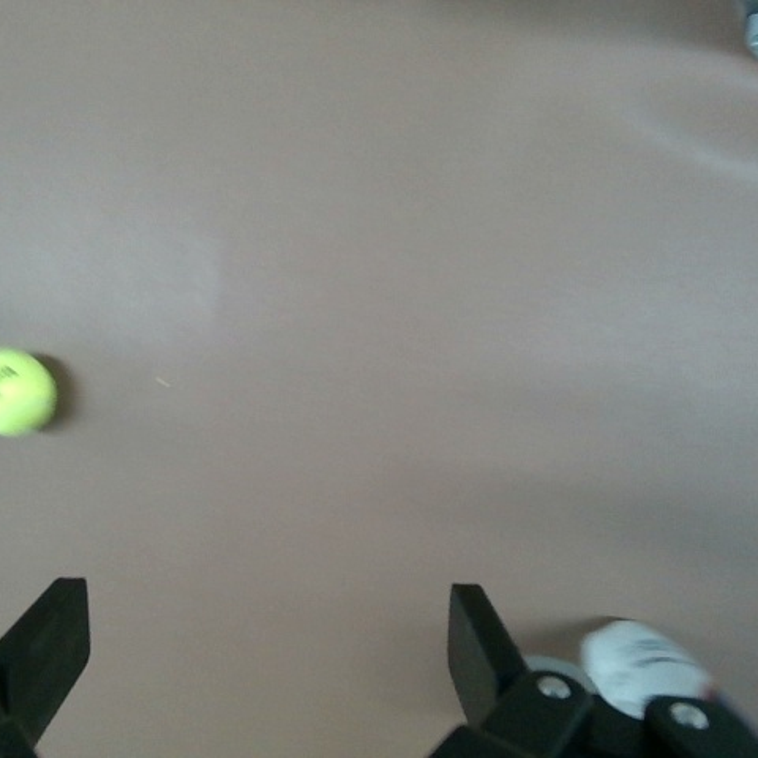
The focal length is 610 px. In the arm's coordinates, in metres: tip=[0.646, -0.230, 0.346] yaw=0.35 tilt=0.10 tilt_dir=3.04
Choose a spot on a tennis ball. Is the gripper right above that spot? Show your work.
Tennis ball: pixel (7, 390)
Going straight down, the gripper lands at: (332, 440)
Offset right in the picture ≈ -0.251 m
Offset up in the picture ≈ 0.048 m
Picture right, in the arm's axes = (cos(yaw), sin(yaw)) = (cos(0.35), sin(0.35)) = (0.939, 0.343)
Picture up, in the arm's axes = (-sin(yaw), cos(yaw)) = (-0.343, 0.939)
Move = offset right * picture right + offset up * picture up = -0.251 * (0.939, 0.343) + 0.048 * (-0.343, 0.939) = (-0.252, -0.041) m
Target = tip + move = (0.646, -0.230) + (-0.252, -0.041) = (0.394, -0.271) m
Length of the move = sqrt((-0.252)^2 + (-0.041)^2) = 0.255 m
Lined up (within 0.02 m)? 0.255 >= 0.02, so no
